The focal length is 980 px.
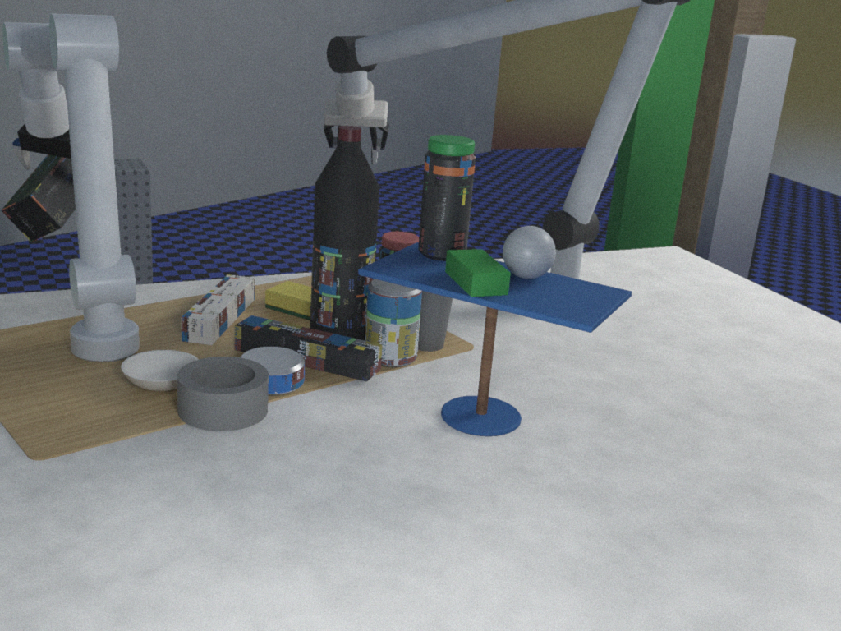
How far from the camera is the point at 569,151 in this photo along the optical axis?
6.730 m

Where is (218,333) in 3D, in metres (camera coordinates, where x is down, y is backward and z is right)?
(0.026, -1.398, -0.288)

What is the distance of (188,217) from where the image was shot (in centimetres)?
457.6

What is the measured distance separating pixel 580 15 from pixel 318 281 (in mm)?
555

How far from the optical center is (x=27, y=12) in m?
3.813

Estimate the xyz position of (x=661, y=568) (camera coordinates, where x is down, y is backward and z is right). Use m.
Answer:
(0.247, -0.961, 0.235)

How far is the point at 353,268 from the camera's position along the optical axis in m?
1.337

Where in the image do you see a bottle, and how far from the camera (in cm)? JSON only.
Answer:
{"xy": [343, 238], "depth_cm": 131.9}

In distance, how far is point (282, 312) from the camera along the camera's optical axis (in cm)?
151.4

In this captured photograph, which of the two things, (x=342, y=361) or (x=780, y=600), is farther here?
(x=342, y=361)

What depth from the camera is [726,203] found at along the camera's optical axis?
2.618 m

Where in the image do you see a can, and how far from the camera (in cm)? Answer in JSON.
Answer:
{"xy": [279, 368], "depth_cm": 124.0}

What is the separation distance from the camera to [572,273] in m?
1.590

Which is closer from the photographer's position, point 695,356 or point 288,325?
point 288,325

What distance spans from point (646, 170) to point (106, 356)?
91.62 inches

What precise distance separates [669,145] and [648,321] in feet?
5.882

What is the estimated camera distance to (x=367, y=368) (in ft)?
4.256

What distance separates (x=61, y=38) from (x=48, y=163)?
41.4cm

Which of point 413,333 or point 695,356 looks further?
point 695,356
